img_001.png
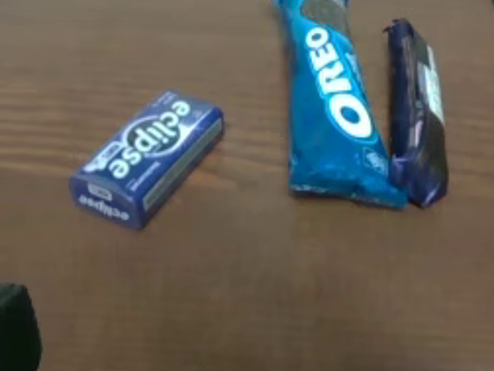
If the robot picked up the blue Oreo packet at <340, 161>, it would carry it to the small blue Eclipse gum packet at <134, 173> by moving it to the left in the frame.
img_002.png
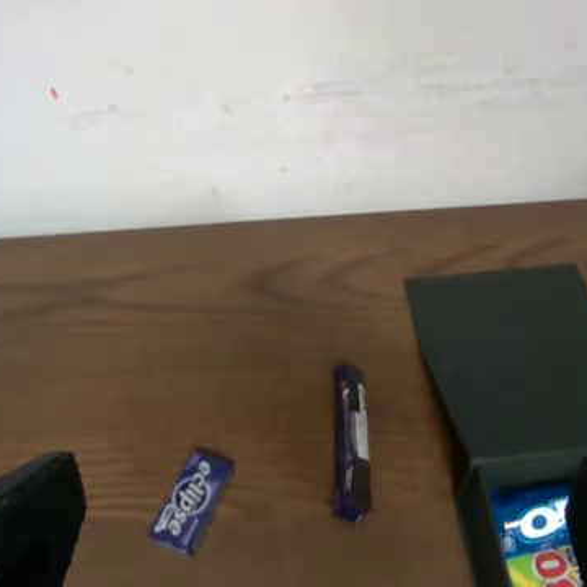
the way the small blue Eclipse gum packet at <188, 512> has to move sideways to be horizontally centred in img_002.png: right.
